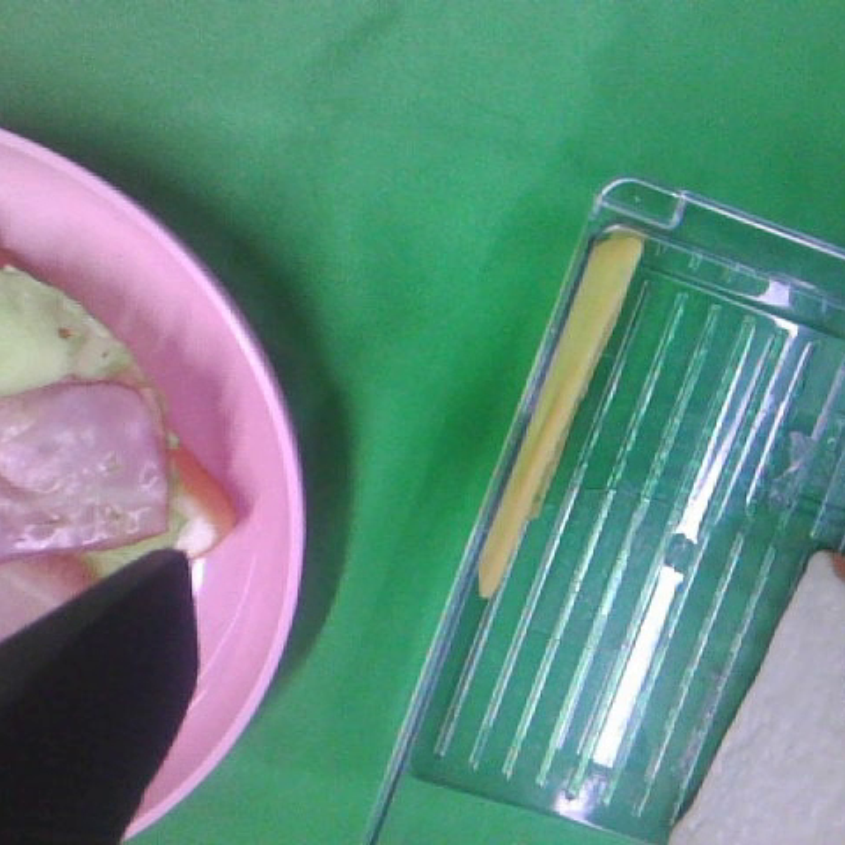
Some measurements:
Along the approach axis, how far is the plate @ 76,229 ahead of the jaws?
Roughly 13.2 cm.
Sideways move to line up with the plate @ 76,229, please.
11.6 cm to the left.
